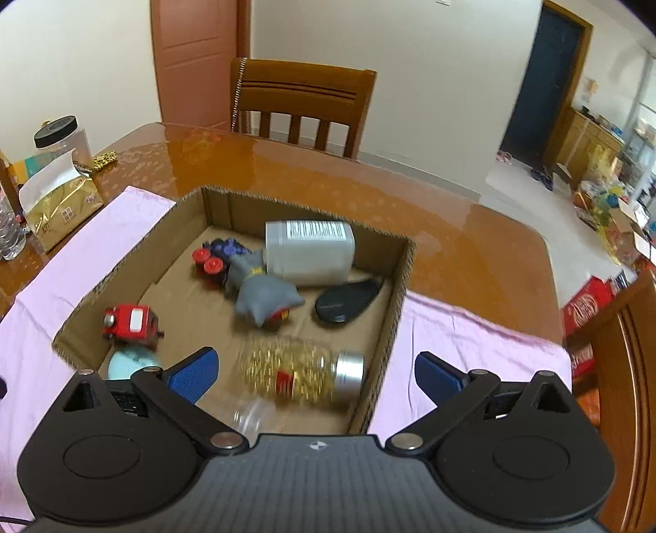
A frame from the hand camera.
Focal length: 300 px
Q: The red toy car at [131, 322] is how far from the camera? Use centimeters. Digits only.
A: 21.9
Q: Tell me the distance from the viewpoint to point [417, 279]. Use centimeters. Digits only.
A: 35.8
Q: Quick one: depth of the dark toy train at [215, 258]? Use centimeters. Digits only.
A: 29.6
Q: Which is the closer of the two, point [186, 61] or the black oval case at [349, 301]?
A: black oval case at [349, 301]
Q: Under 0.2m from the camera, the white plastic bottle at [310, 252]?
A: Nope
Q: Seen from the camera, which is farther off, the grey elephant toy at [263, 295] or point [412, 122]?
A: point [412, 122]
